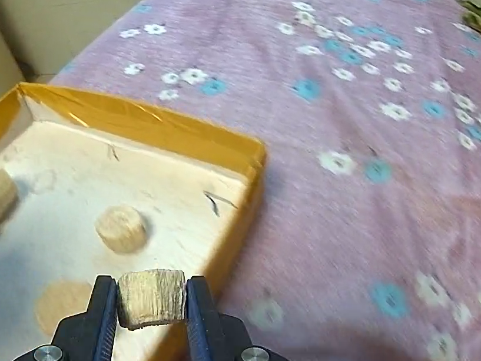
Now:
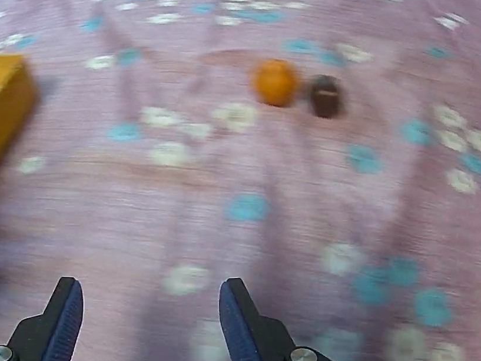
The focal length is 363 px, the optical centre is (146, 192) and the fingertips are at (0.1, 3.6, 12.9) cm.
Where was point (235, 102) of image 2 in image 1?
out of view
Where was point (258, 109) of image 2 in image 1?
out of view
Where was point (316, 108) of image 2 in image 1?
out of view
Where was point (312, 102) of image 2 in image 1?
out of view
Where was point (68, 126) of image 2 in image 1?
[312, 264]
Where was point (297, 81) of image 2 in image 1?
out of view
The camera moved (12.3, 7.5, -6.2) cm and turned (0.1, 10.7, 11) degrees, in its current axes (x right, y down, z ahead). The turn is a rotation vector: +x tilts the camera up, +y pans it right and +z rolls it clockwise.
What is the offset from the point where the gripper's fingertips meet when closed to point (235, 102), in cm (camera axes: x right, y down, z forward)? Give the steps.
Match in image 1: out of view, so can't triangulate
Estimated depth ~ 23.3 cm
Right of the camera ~ 5.9 cm
Down from the camera ~ -6.0 cm
Offset = (right, down, depth) - fingertips = (5.9, -6.0, 23.3) - (0.1, 3.6, 12.9) = (5.8, -9.6, 10.4) cm
Would closing now pinch that exact spot? no
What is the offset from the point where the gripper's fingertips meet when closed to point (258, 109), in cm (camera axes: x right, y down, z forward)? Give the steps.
Match in image 1: out of view, so can't triangulate
Estimated depth ~ 22.4 cm
Right of the camera ~ 7.3 cm
Down from the camera ~ -5.4 cm
Offset = (right, down, depth) - fingertips = (7.3, -5.4, 22.4) - (0.1, 3.6, 12.9) = (7.2, -9.0, 9.5) cm
Would closing now pinch that exact spot? no
